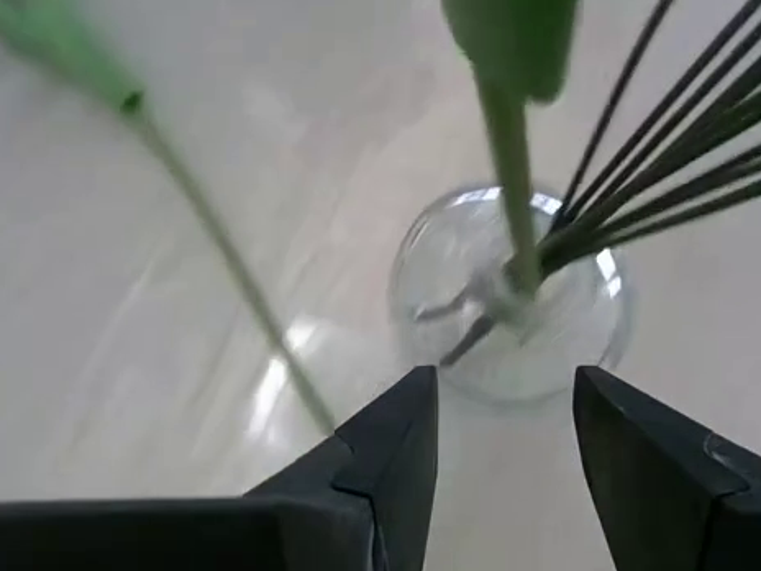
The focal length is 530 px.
the green stem near x=145, y=125 L/R of the gripper: Left
the green stem near x=145, y=125 ahead of fingertips along the tool axis: 14.6 centimetres
